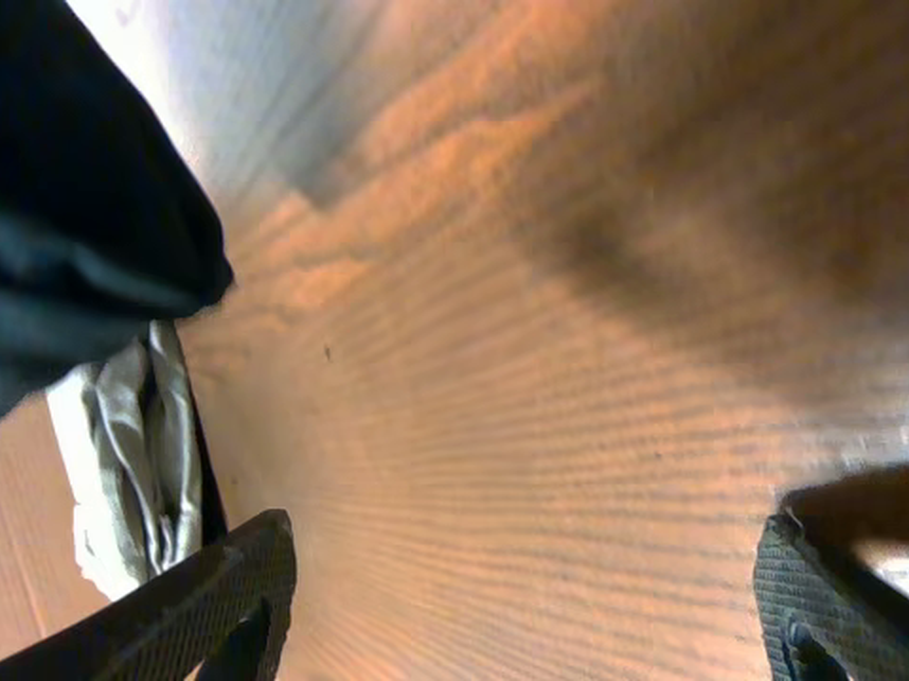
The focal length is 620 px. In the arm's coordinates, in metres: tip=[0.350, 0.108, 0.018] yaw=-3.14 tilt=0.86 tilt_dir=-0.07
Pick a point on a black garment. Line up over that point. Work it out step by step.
Black garment: at (74, 252)
Where the gripper would land: (654, 485)
Error right in the image ~ -0.100 m
Error up in the image ~ 0.036 m
Image right, in the arm's axes = (cos(yaw), sin(yaw)) = (cos(-3.14), sin(-3.14)) = (-1.000, -0.002)
Image up, in the arm's axes = (-sin(yaw), cos(yaw)) = (0.002, -1.000)
Move = error right * image right + error up * image up = -0.100 * (-1.000, -0.002) + 0.036 * (0.002, -1.000) = (0.100, -0.036) m
Target = tip + move = (0.350, 0.108) + (0.100, -0.036) = (0.450, 0.072) m
Distance to move = sqrt(0.100**2 + (-0.036)**2) = 0.106 m
Lined up before the move (within 0.02 m)? 0.106 >= 0.02, so no
